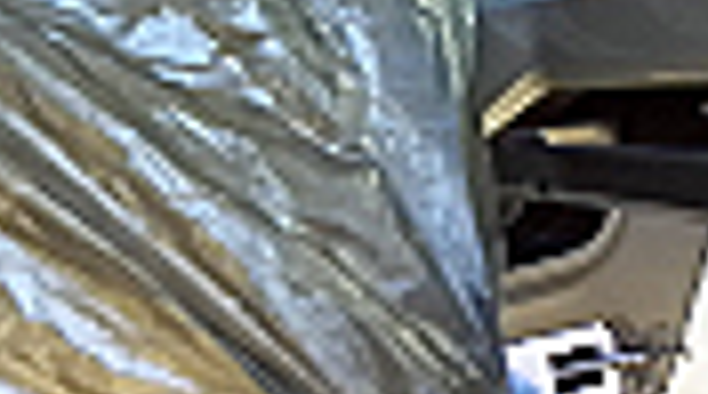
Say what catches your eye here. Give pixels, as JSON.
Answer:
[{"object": "trash bag", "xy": [68, 172]}]

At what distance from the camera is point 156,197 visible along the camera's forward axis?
0.12 m

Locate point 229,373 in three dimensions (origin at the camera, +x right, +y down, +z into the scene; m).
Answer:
(-0.021, 0.030, 0.123)

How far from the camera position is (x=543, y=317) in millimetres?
494

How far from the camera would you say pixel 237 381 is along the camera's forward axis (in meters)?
0.12

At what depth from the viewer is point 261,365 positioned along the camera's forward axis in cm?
12.5

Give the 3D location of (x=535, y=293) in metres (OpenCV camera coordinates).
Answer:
(0.115, 0.062, 0.485)

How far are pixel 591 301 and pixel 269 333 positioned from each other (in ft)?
1.39

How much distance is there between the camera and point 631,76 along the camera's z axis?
261 millimetres

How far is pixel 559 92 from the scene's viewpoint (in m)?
0.30

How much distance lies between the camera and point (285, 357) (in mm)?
126

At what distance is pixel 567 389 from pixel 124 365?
428mm

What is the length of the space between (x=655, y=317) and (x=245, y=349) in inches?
18.59

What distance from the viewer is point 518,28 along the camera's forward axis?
291 millimetres
